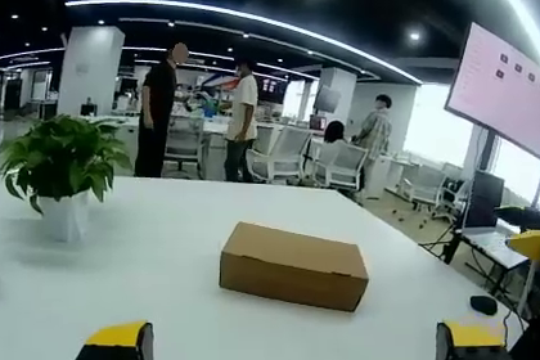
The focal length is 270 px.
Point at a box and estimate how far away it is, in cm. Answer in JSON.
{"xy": [275, 264], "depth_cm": 50.7}
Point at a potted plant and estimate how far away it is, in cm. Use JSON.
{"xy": [63, 158], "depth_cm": 42.6}
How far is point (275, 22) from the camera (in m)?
3.58
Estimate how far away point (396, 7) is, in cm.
270.6
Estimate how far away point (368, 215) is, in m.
1.20
